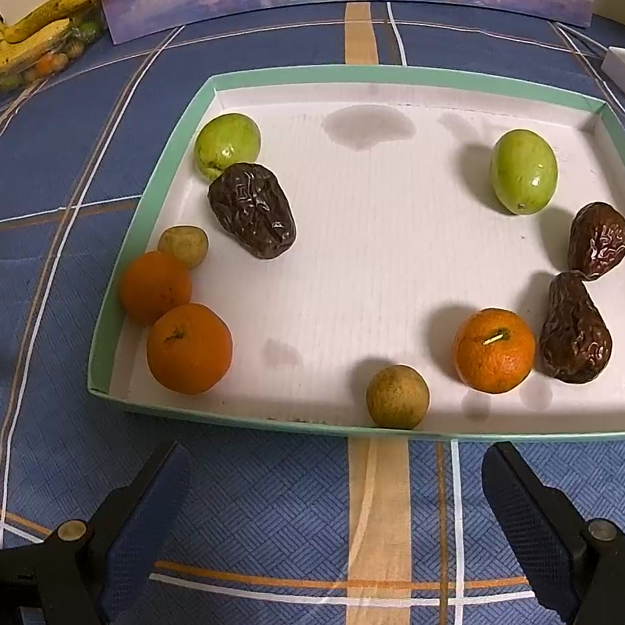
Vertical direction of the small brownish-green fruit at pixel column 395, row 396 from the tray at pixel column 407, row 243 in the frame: down
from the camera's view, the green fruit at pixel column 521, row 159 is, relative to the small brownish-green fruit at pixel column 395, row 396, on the right.
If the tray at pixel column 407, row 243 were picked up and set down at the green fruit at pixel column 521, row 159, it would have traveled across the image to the right.
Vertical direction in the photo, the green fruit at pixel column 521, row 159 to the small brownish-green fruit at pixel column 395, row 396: down.
